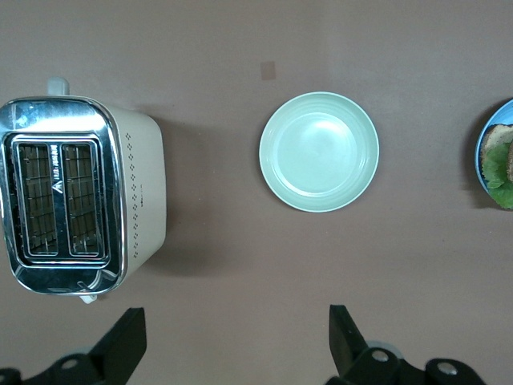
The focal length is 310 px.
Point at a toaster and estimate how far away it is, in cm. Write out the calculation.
Position in the image: (82, 176)
Edges: (82, 97), (82, 298)
Apparent size = 298 - 97 = 201 px
Actual size ≈ 25.3 cm
Depth = focal length * actual size / apparent size = 310 * 25.3 / 201 = 39.0 cm
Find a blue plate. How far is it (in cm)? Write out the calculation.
Position in the image: (319, 146)
Edges: (319, 92), (319, 212)
Apparent size = 212 - 92 = 120 px
Actual size ≈ 19.9 cm
Depth = focal length * actual size / apparent size = 310 * 19.9 / 120 = 51.4 cm
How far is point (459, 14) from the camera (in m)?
0.505
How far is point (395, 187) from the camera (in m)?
0.547
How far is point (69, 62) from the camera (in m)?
0.525
